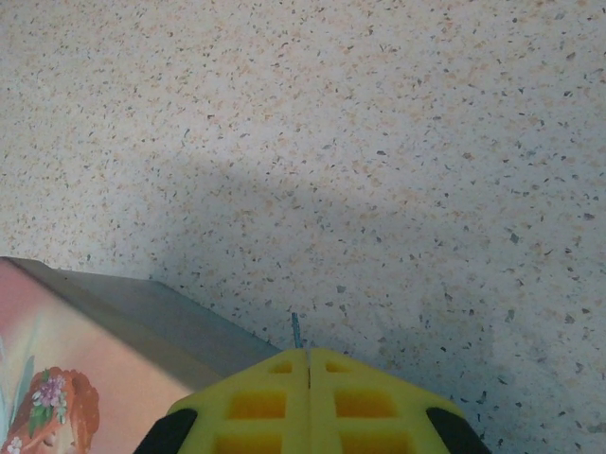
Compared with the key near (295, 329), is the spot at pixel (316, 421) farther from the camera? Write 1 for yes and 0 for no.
0
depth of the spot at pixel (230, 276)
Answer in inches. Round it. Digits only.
8
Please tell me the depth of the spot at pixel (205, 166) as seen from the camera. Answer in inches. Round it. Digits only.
9
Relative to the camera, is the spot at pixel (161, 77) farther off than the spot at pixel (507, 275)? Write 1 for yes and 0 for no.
1
